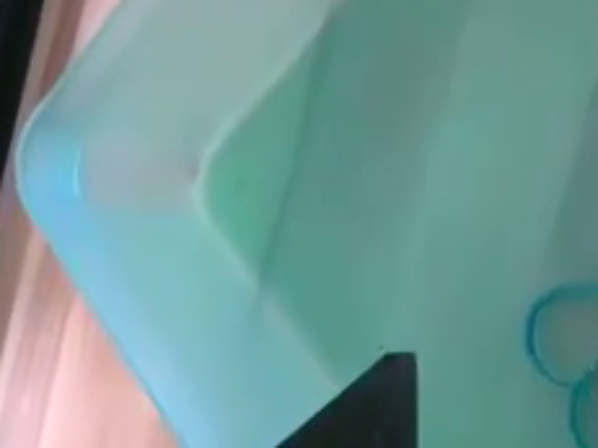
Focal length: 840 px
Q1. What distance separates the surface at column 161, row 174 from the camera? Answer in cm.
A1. 29.9

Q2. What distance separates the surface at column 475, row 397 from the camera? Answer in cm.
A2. 24.3

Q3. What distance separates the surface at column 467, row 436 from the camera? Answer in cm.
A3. 24.4

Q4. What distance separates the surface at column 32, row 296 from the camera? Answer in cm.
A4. 35.0

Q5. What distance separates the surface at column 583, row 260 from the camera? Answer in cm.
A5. 22.7

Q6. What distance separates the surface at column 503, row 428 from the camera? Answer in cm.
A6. 23.8

